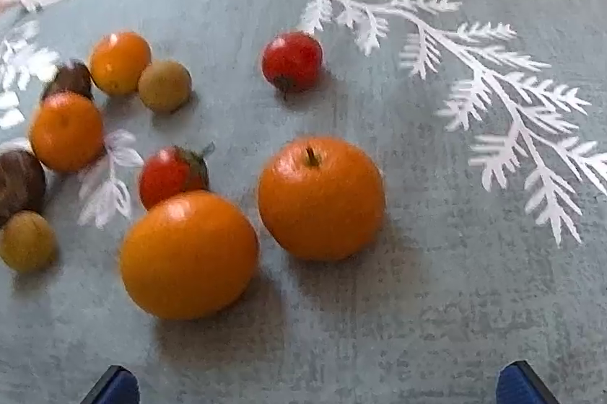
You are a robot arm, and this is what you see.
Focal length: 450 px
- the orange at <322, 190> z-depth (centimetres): 12.8
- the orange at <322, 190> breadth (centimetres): 3.9
